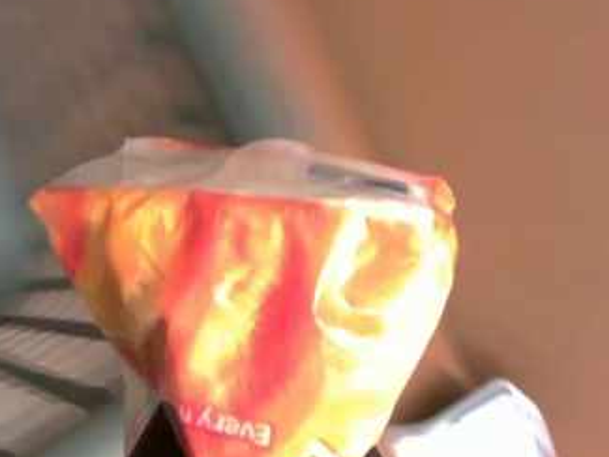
**What's the camera depth reading for the spot at (220, 407)?**
~73 millimeters

**checking depth order, the spot at (177, 227) or the spot at (559, 79) nearer the camera?**
the spot at (177, 227)

**Pick the nearer of the spot at (156, 248) and the spot at (70, 109).**
the spot at (156, 248)

**How far does the camera sit from the spot at (544, 191)?**
~575 millimeters

**Give me the range from the camera to the spot at (229, 283).**
~75 millimeters

**The spot at (70, 109) and the spot at (544, 191): distance?**
~432 millimeters

